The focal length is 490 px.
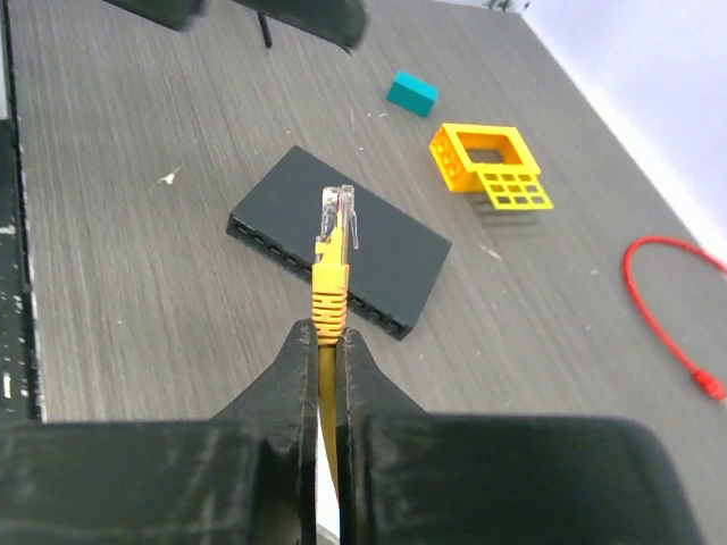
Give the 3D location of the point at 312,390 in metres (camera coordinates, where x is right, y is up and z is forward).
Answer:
(-0.010, -0.022, 0.093)

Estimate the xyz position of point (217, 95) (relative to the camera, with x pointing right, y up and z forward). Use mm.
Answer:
(-135, 163, 449)

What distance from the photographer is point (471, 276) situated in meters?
0.44

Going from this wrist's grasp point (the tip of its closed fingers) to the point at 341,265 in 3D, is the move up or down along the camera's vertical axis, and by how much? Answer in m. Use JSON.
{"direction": "up", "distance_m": 0.022}

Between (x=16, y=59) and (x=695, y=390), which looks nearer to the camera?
(x=16, y=59)

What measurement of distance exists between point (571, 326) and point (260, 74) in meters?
0.38

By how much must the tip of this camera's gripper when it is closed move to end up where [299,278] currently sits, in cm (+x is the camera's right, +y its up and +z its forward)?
(-3.9, 1.5, 22.3)

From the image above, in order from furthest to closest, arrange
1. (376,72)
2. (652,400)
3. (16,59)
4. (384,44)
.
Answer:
(384,44) → (376,72) → (652,400) → (16,59)

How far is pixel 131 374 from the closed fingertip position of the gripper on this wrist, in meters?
0.20

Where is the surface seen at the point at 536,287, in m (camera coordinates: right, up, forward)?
(0.161, -0.014, 0.466)

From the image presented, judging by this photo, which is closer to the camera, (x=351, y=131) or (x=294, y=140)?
(x=294, y=140)

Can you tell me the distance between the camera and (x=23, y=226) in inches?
12.54

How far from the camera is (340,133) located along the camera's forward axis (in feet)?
1.58

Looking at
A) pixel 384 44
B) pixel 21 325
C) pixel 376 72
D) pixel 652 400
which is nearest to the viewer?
pixel 21 325

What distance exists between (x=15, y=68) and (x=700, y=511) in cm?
65.1

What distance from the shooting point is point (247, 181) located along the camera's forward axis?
1.333 ft

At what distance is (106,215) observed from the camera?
1.119ft

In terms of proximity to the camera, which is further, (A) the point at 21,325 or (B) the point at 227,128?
(B) the point at 227,128

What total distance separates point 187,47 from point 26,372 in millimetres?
343

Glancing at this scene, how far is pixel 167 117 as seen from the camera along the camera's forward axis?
16.22 inches

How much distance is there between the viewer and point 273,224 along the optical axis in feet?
1.18

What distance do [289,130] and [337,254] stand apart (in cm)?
35.7

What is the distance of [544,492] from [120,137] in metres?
0.42

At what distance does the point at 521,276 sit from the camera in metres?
0.47

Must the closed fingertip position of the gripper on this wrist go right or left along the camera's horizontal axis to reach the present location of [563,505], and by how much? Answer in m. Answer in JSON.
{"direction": "right", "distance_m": 0.023}

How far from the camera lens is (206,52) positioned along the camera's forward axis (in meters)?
0.47

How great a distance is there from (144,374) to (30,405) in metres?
0.06
